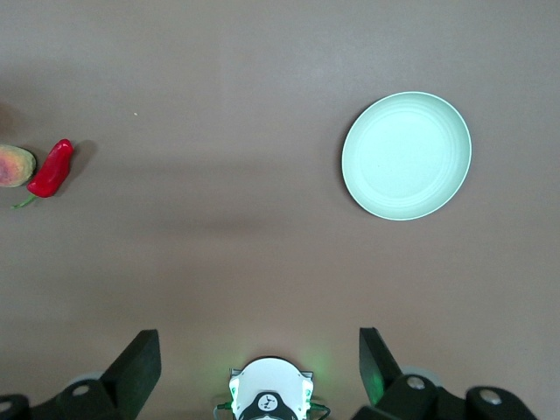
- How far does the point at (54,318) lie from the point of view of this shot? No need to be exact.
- 0.73 m
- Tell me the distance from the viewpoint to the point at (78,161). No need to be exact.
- 0.63 m
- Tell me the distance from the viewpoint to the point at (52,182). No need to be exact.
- 0.61 m
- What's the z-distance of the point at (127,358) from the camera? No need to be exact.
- 0.12 m
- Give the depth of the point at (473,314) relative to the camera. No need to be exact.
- 0.70 m
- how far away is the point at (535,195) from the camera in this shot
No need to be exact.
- 0.62 m
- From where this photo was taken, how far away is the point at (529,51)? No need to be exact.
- 0.55 m
